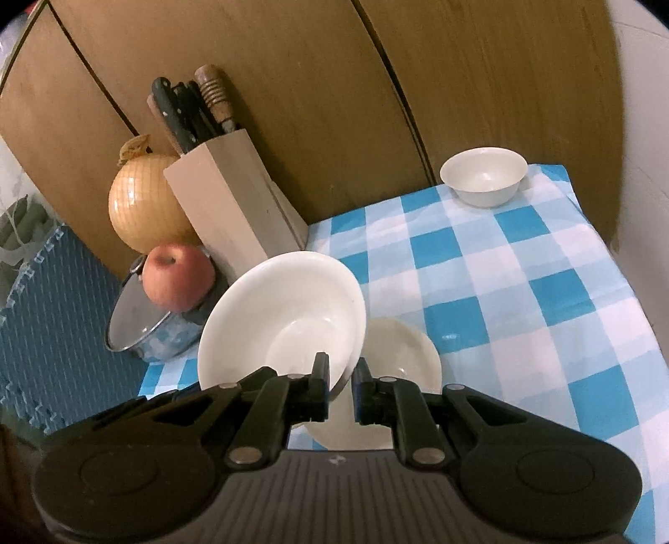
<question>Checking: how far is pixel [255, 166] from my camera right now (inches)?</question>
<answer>About 14.8 inches from the camera.</answer>
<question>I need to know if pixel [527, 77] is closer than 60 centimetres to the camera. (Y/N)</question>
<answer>Y</answer>
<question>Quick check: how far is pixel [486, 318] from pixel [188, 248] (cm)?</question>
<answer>It's about 31.7 centimetres.</answer>
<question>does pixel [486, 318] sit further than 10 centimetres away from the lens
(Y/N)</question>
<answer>Y</answer>
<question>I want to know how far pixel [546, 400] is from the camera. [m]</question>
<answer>Around 0.193 metres.</answer>
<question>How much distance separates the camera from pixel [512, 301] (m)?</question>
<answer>I'd say 0.263 metres.</answer>
